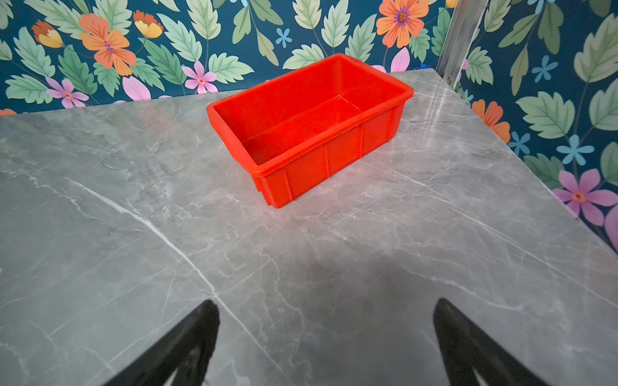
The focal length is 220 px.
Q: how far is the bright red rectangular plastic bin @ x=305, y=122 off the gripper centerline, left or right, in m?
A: Left: 0.02 m.
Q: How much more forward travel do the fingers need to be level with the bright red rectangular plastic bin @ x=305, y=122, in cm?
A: Approx. 25 cm.
